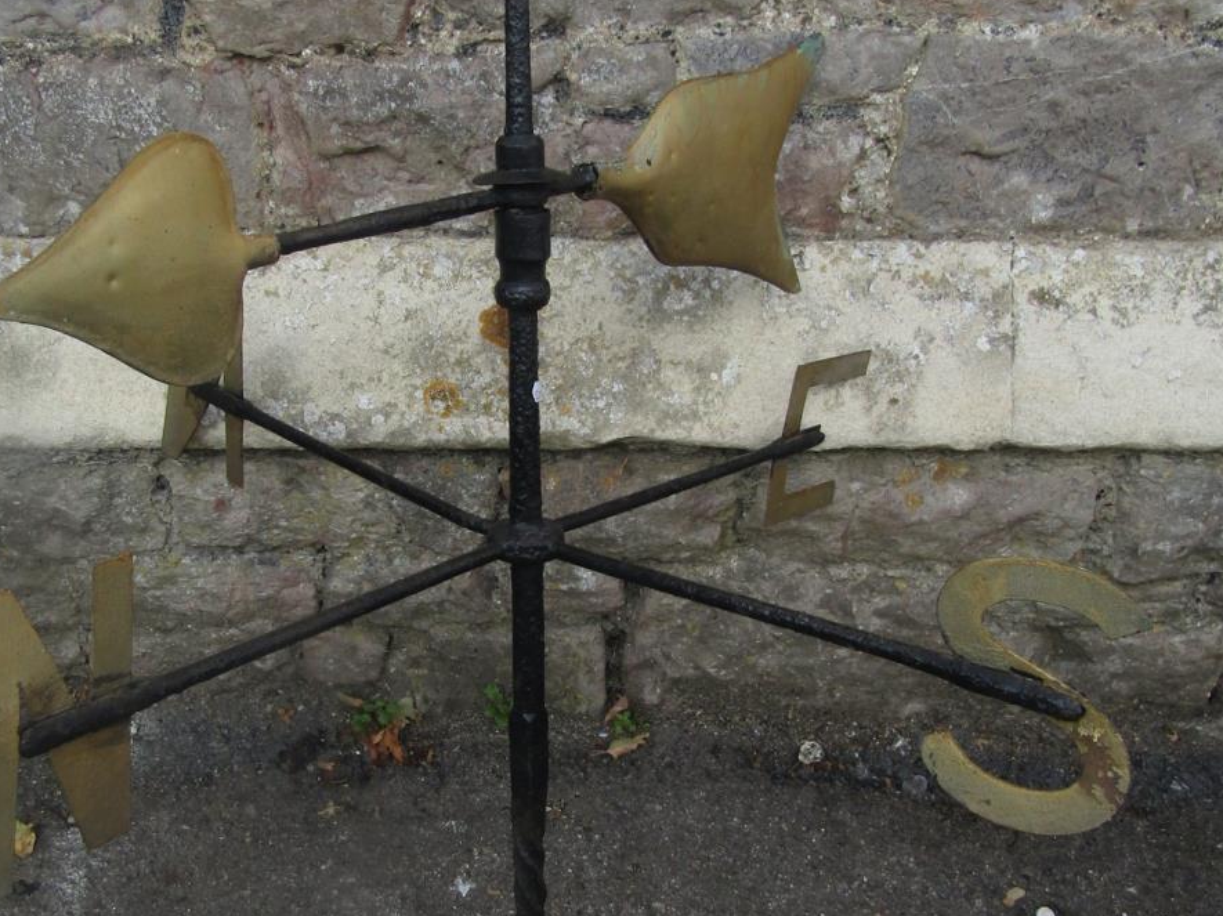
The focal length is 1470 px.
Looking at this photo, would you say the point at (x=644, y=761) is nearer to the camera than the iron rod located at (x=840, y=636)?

No

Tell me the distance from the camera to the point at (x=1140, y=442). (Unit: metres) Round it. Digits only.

1.5

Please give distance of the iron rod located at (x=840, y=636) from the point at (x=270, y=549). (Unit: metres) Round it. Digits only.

0.7

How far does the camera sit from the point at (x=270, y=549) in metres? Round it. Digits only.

1.6

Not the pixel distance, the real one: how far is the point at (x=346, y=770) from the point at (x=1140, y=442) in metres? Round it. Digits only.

0.9

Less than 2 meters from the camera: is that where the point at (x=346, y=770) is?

Yes

